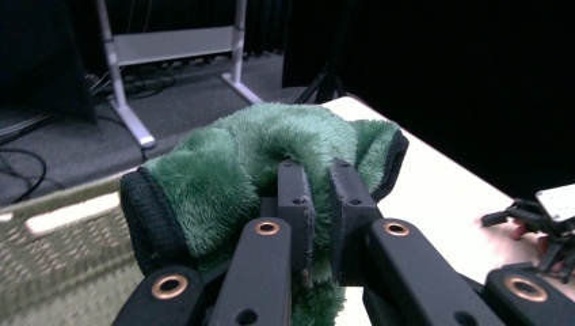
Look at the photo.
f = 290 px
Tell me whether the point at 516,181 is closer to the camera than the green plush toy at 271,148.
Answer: No.
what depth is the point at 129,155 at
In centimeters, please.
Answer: 140.6 centimeters.
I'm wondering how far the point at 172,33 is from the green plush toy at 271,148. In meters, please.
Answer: 1.762 meters.
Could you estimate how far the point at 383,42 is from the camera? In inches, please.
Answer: 57.1 inches.
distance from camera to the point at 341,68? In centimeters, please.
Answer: 173.6 centimeters.
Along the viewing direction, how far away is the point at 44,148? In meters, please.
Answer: 1.356 meters.
